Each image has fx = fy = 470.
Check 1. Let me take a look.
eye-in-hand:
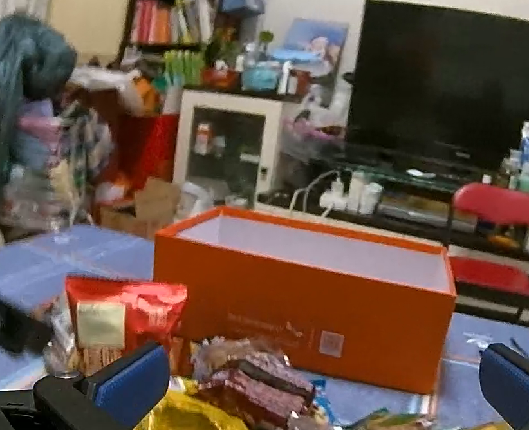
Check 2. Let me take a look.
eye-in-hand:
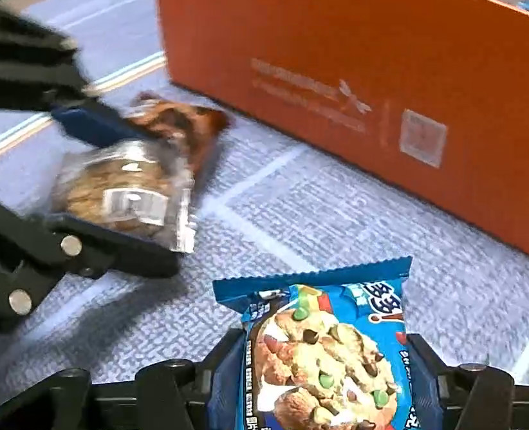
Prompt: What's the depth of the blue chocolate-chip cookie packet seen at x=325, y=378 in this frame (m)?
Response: 0.12 meters.

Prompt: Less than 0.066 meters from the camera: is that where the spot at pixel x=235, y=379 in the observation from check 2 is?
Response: No.

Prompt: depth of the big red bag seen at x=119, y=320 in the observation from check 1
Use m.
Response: 0.31 meters.

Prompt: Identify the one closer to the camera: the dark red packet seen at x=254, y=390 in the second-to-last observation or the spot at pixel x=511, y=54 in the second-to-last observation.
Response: The dark red packet seen at x=254, y=390 in the second-to-last observation.

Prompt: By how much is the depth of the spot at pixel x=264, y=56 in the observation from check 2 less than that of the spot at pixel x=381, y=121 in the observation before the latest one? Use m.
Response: 1.71 meters.

